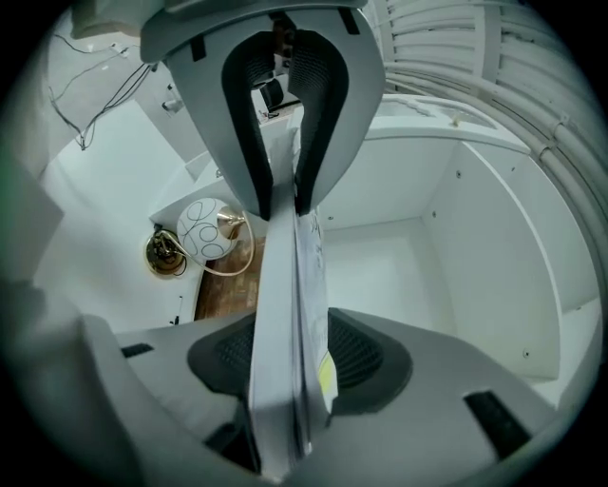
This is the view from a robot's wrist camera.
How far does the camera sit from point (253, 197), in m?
The camera is 0.083 m from point (253, 197).

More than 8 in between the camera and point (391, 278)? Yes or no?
Yes

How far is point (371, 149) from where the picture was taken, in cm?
Point (371, 149) sits about 19.7 cm away.

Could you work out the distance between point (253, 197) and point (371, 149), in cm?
I'd say 21.6 cm.

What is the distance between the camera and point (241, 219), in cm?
25.3 cm from the camera.

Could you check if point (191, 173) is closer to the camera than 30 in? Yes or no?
Yes

